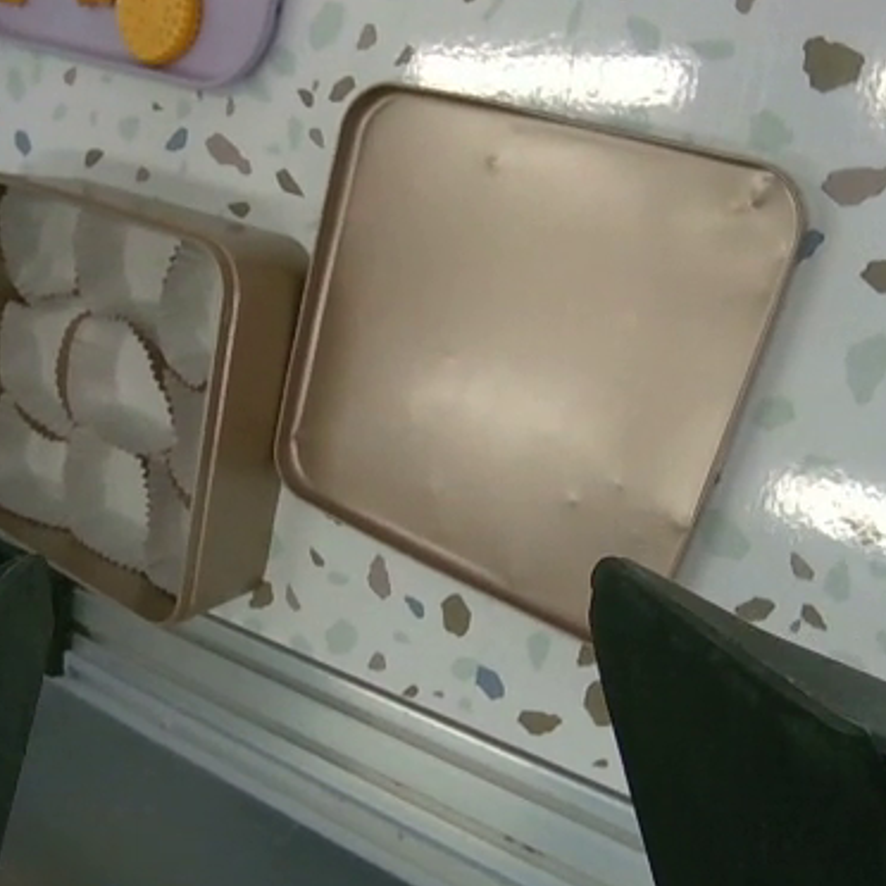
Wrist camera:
With the gripper at the image centre, which of its sides is more likely to bump the round orange cookie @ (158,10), right or left?
Left
To switch this shot from landscape to portrait, suppose you rotate it a quarter turn to the left, counterclockwise. Would the round orange cookie then sit below or above the lid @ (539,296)?
Below
Which would hide a larger part of the camera image when carried close to the lens, the round orange cookie or the lid?
The lid
Would a sticker reading 'bigger of the pair' be misplaced if it went on the round orange cookie rather than the lid?
Yes
